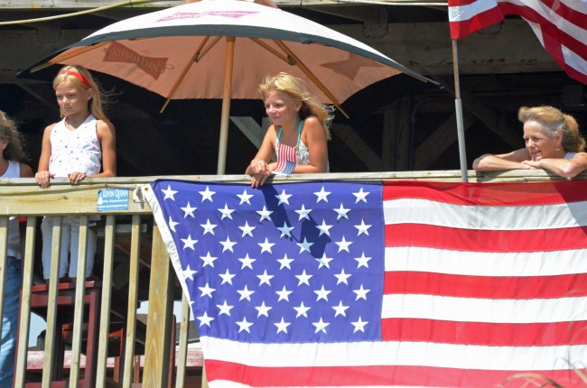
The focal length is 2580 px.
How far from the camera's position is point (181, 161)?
96.8ft

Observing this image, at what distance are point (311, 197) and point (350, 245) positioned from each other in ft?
1.19

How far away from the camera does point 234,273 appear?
14320 millimetres

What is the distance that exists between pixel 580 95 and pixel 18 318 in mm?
9617

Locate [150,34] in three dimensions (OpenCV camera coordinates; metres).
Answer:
(-0.80, -0.89, 14.45)

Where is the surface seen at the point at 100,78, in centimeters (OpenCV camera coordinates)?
(-132, -80, 1767)

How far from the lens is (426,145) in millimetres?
24219

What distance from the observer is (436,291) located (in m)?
13.9

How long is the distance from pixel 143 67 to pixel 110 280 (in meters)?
3.42

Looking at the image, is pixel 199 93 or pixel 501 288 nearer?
pixel 501 288

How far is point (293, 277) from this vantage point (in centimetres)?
1419

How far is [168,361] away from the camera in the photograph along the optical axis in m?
14.8

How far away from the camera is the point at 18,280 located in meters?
15.3

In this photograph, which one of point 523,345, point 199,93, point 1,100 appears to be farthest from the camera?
point 1,100

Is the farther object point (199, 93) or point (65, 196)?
point (199, 93)

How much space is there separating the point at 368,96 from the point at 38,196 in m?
3.31

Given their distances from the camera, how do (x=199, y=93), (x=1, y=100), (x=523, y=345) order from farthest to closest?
(x=1, y=100) > (x=199, y=93) > (x=523, y=345)

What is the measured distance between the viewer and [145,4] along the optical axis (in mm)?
19359

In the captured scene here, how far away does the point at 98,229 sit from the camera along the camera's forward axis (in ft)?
52.3

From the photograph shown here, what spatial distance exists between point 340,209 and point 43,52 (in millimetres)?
7842

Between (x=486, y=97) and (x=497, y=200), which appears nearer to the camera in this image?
(x=497, y=200)

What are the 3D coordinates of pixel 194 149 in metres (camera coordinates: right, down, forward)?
(-1.10, -0.50, 28.81)

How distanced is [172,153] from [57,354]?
13991 mm
